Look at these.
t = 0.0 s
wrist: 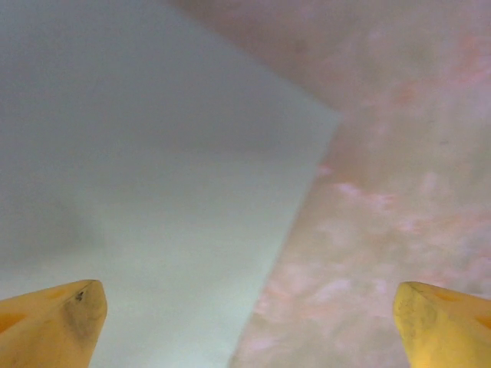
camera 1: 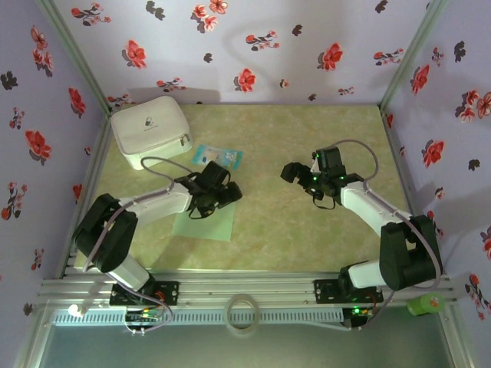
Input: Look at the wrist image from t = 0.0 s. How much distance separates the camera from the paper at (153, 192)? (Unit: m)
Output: 0.116m
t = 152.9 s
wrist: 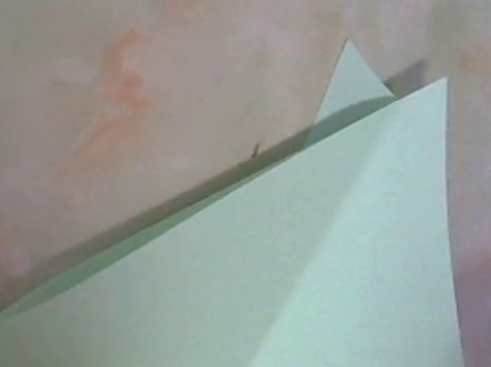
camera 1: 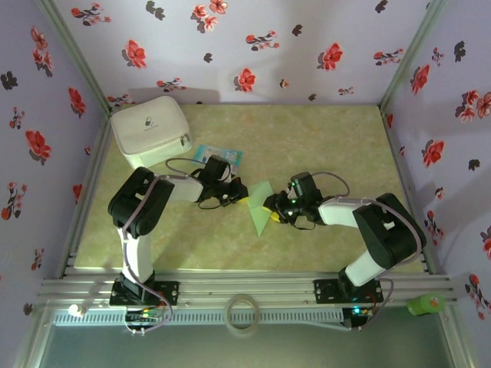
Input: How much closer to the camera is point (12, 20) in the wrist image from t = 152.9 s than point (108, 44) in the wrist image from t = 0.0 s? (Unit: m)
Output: 0.035m
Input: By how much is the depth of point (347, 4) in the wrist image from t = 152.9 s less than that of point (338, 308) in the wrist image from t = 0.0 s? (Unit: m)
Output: 0.055m
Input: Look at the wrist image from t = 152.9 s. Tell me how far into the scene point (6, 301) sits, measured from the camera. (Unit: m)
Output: 0.069m
